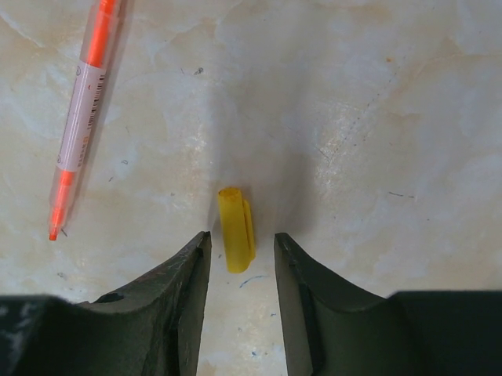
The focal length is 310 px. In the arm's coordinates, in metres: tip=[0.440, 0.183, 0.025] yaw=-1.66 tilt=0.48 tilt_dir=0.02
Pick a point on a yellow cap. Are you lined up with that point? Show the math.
Yellow cap: pixel (236, 218)
Where the gripper would land: (243, 232)
Offset right in the image ≈ -0.003 m
Offset up in the image ≈ 0.009 m
Image right, in the arm's axes = (cos(yaw), sin(yaw)) = (cos(-1.66), sin(-1.66)) = (-0.089, -0.996)
Image up, in the arm's axes = (-sin(yaw), cos(yaw)) = (0.996, -0.089)
Move = offset right · image right + offset up · image up = -0.003 · (-0.089, -0.996) + 0.009 · (0.996, -0.089) = (0.009, 0.002) m
Goal = tip + move = (0.440, 0.183) + (0.009, 0.002) = (0.449, 0.185) m
Distance to move = √(0.009² + 0.002²) = 0.009 m
Lined up (within 0.02 m)? 0.009 < 0.02, so yes
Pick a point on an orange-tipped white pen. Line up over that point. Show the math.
Orange-tipped white pen: pixel (103, 19)
Where the gripper would land: (243, 232)
Offset right in the image ≈ -0.050 m
Offset up in the image ≈ 0.090 m
Image right, in the arm's axes = (cos(yaw), sin(yaw)) = (cos(-1.66), sin(-1.66)) = (-0.089, -0.996)
Image up, in the arm's axes = (-sin(yaw), cos(yaw)) = (0.996, -0.089)
Move = offset right · image right + offset up · image up = -0.050 · (-0.089, -0.996) + 0.090 · (0.996, -0.089) = (0.094, 0.042) m
Goal = tip + move = (0.440, 0.183) + (0.094, 0.042) = (0.534, 0.225) m
Distance to move = √(0.094² + 0.042²) = 0.103 m
Lined up already (within 0.02 m)? 0.103 ≥ 0.02, so no
